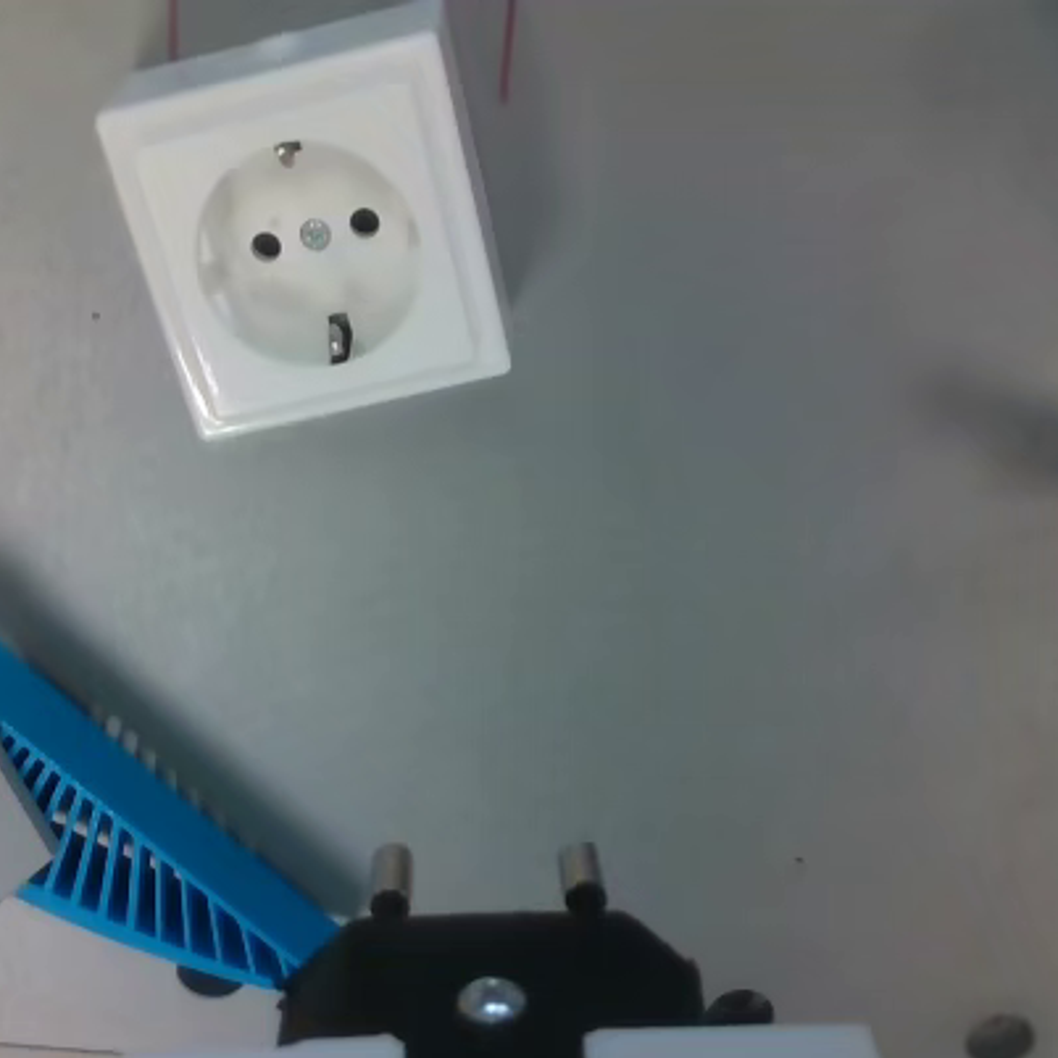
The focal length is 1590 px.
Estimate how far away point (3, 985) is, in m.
0.422
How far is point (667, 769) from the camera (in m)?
0.394
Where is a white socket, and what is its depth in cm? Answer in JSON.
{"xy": [296, 172], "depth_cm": 28.6}
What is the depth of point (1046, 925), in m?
0.417
